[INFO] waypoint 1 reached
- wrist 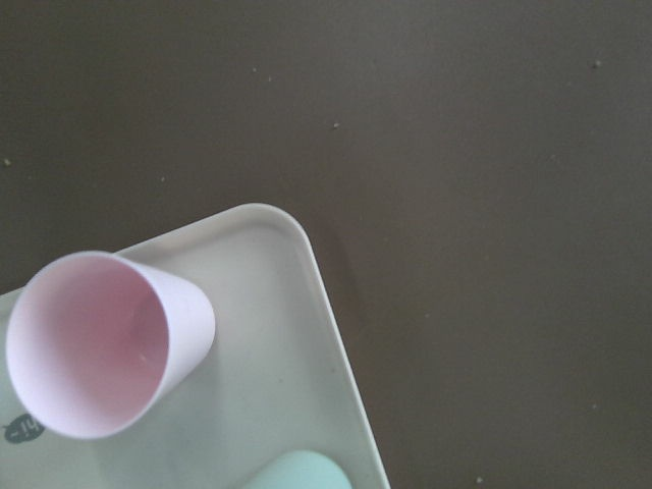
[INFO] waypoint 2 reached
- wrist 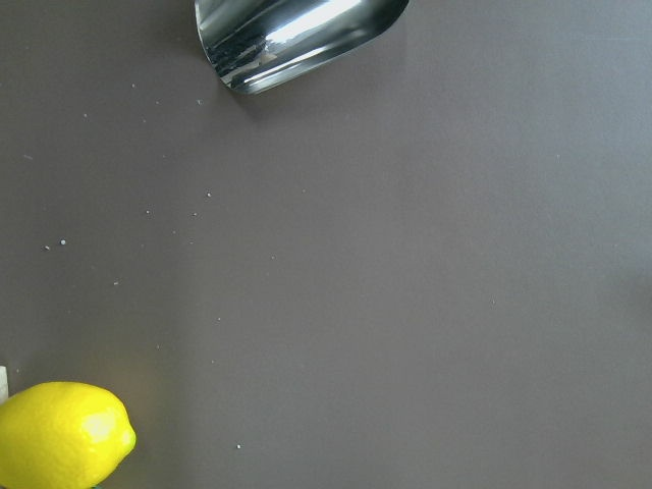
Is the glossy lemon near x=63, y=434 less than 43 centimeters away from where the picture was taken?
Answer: Yes
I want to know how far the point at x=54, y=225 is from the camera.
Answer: 32.0 centimeters
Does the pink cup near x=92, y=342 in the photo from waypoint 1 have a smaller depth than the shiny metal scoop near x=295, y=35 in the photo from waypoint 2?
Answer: Yes
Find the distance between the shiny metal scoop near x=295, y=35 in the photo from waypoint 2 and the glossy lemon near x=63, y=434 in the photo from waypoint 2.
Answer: 28.0 centimeters
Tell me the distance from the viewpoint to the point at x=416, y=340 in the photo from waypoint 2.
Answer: 34.7 centimeters
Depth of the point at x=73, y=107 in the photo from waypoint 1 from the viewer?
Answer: 30.2 centimeters
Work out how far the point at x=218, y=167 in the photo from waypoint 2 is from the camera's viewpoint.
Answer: 32.7 centimeters
